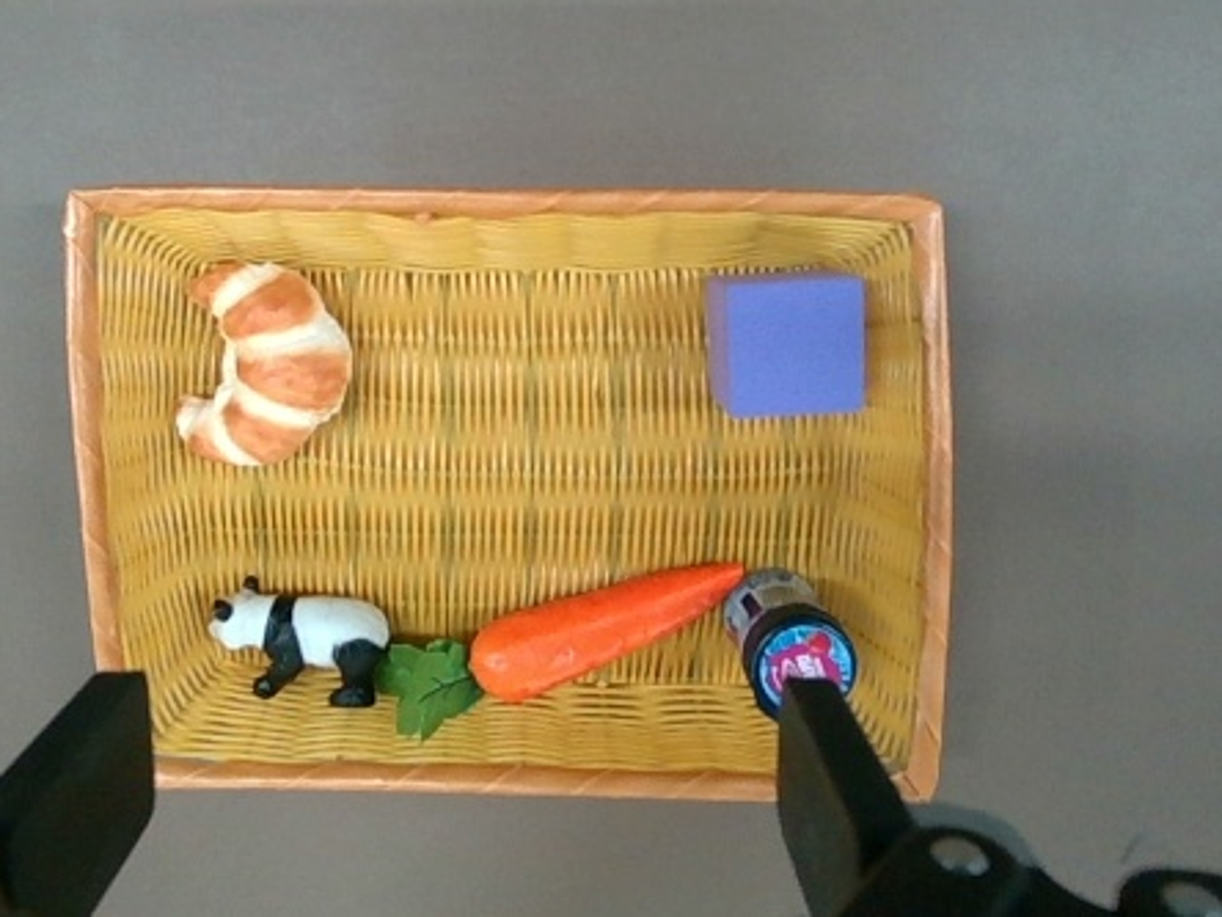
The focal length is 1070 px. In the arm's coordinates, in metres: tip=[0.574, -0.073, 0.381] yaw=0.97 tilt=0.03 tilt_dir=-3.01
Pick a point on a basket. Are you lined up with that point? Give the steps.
Basket: at (532, 447)
Where the gripper would land: (527, 409)
Error right in the picture: about 0.003 m
Error up in the picture: about -0.020 m
Picture right, in the arm's axes = (cos(yaw), sin(yaw)) = (cos(0.97), sin(0.97)) = (0.565, 0.825)
Picture up, in the arm's axes = (-sin(yaw), cos(yaw)) = (-0.825, 0.565)
Move = error right * picture right + error up * picture up = 0.003 * (0.565, 0.825) + (-0.020) * (-0.825, 0.565) = (0.018, -0.009) m
Goal = tip + move = (0.574, -0.073) + (0.018, -0.009) = (0.592, -0.082) m
Length of the move = sqrt(0.018^2 + (-0.009)^2) = 0.02012 m
Lined up (within 0.02 m)? 0.02012 >= 0.02, so no
